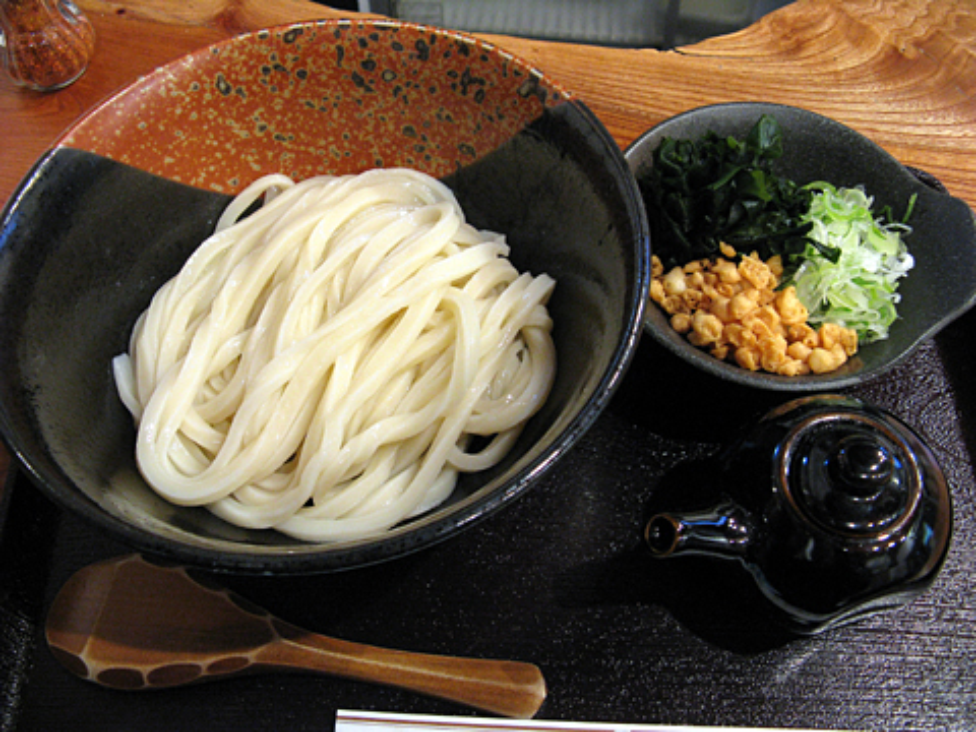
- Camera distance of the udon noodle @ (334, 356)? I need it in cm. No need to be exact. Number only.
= 34
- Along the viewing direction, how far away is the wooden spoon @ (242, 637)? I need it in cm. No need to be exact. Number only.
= 33
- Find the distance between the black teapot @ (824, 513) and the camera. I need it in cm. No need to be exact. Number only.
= 31
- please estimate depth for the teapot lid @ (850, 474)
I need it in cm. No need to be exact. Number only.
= 30
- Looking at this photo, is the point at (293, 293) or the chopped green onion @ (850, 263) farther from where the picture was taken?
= chopped green onion @ (850, 263)
